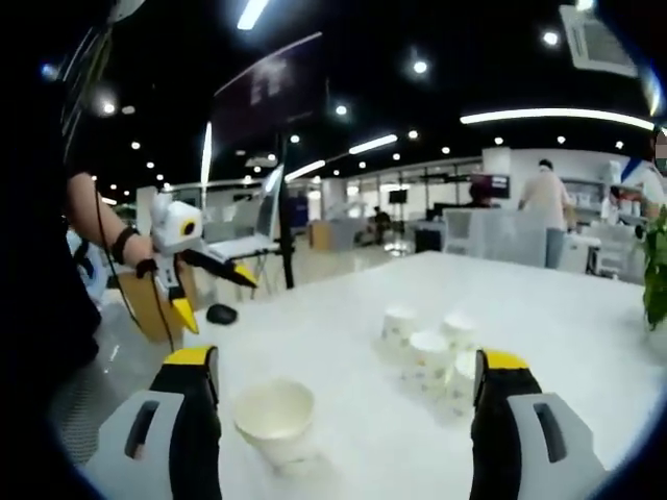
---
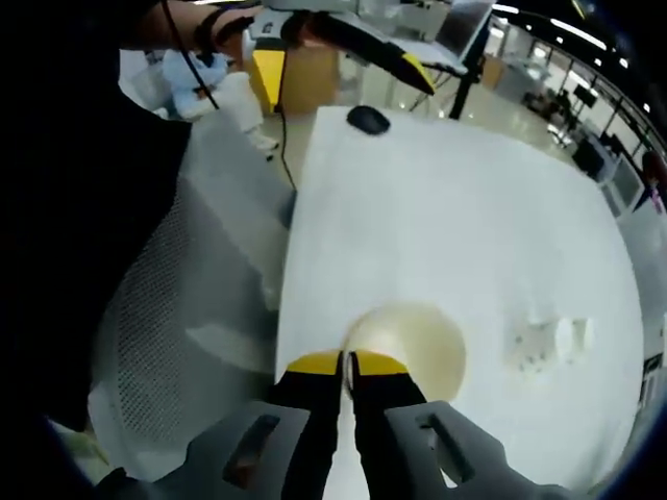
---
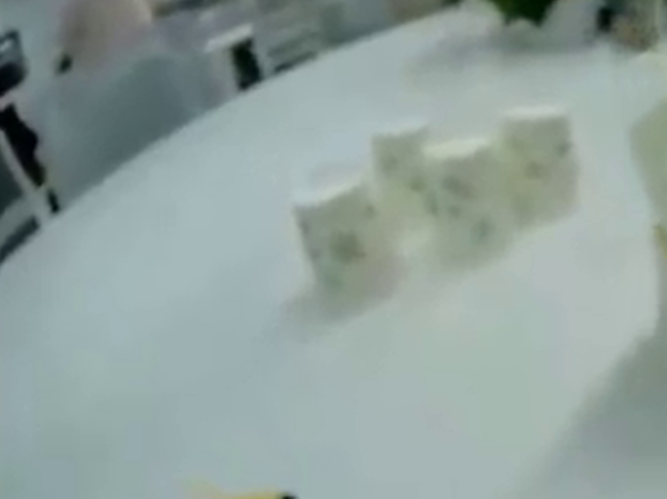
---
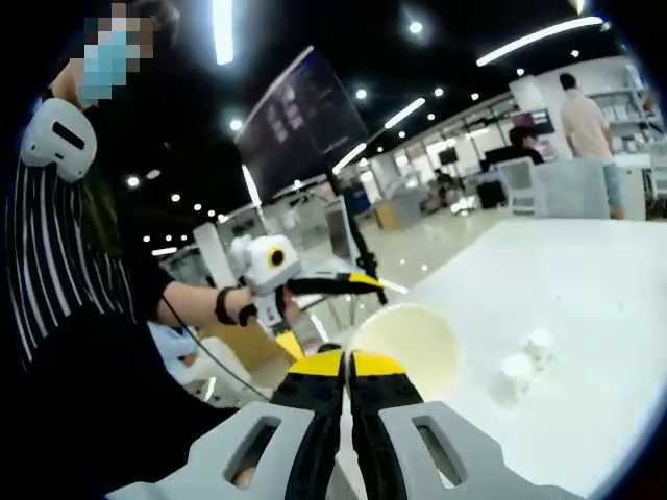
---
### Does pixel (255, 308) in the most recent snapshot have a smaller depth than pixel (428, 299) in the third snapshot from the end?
No.

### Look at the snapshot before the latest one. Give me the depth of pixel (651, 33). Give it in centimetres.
Roughly 63.1 centimetres.

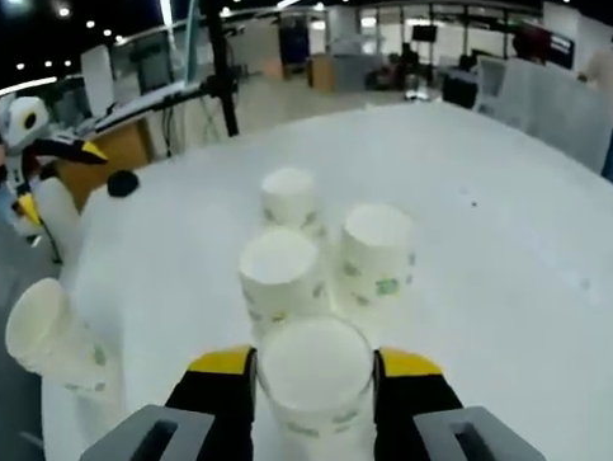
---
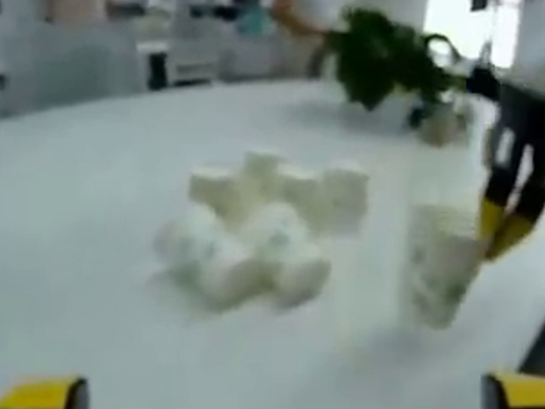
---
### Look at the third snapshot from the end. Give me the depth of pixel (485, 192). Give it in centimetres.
Roughly 364.0 centimetres.

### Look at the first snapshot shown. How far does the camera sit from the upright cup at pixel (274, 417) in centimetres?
Roughly 12.3 centimetres.

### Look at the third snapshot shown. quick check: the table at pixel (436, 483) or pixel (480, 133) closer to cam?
The table at pixel (436, 483).

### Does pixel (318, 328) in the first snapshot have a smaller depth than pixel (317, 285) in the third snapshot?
No.

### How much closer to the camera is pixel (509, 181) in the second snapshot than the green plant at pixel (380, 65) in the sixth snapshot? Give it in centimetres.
47.4 centimetres.

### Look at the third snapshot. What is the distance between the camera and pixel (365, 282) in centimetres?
Roughly 34.1 centimetres.

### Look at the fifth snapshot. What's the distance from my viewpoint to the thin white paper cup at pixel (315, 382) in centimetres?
Roughly 9.8 centimetres.

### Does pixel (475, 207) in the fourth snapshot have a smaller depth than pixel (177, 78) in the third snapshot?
No.

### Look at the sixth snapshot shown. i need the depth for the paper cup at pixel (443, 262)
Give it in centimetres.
Roughly 25.0 centimetres.

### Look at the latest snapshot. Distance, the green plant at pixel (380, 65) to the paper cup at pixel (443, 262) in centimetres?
Roughly 68.3 centimetres.

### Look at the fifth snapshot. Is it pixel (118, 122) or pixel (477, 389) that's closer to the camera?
Pixel (477, 389).

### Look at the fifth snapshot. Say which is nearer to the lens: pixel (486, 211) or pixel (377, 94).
Pixel (486, 211).

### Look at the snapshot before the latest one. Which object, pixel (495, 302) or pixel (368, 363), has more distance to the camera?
Pixel (495, 302).

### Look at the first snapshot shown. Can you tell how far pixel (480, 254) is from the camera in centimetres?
Roughly 97.8 centimetres.

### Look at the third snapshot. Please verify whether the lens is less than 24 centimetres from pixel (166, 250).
No.

